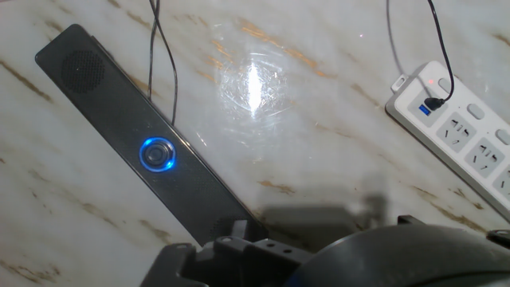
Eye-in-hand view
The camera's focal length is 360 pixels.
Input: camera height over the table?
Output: 42.7cm
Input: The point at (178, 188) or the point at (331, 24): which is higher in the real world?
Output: the point at (178, 188)
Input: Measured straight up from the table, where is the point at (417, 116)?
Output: 2.9cm
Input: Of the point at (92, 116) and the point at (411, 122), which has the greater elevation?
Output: the point at (92, 116)
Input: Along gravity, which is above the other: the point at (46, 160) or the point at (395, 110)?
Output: the point at (395, 110)
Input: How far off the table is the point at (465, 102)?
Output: 3.0cm
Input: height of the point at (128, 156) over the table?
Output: 5.9cm
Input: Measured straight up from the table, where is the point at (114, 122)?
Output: 5.9cm
